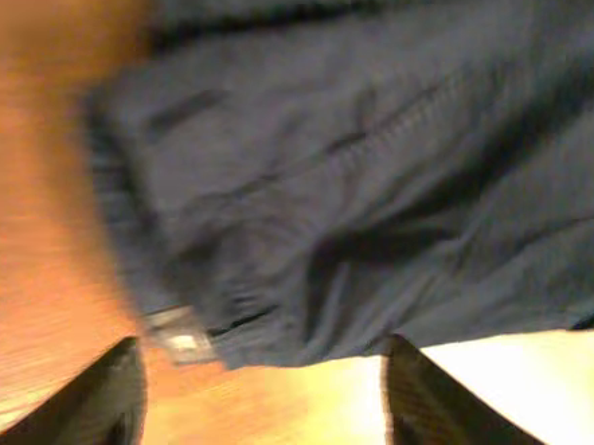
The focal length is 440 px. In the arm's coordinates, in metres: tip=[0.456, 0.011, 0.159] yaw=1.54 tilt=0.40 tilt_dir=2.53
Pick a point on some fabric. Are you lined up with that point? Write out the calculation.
Fabric: pixel (403, 171)
Spot straight below the gripper: (199, 226)
Offset right in the image ~ 0.134 m
Offset up in the image ~ 0.033 m
Image right, in the arm's axes = (cos(yaw), sin(yaw)) = (cos(1.54), sin(1.54)) = (0.031, 1.000)
Image up, in the arm's axes = (-sin(yaw), cos(yaw)) = (-1.000, 0.031)
Move = offset right * image right + offset up * image up = 0.134 * (0.031, 1.000) + 0.033 * (-1.000, 0.031) = (-0.029, 0.135) m
Target = tip + move = (0.456, 0.011) + (-0.029, 0.135) = (0.427, 0.146) m
Distance to move = sqrt((-0.029)**2 + 0.135**2) = 0.138 m
Lined up (within 0.02 m)? 0.138 >= 0.02, so no
